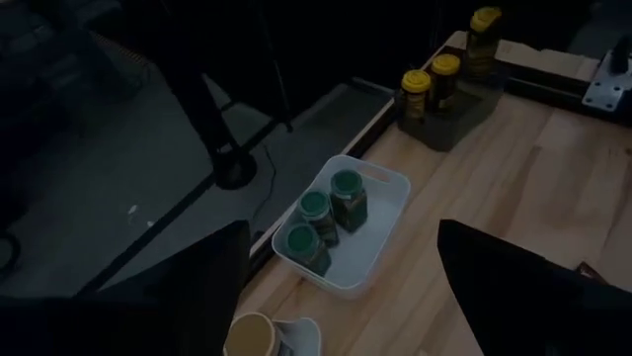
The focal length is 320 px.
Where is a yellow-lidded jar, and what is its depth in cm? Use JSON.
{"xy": [416, 80], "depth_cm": 55.9}
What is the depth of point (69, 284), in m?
1.497
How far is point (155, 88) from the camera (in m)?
2.412
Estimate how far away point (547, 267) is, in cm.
7.0
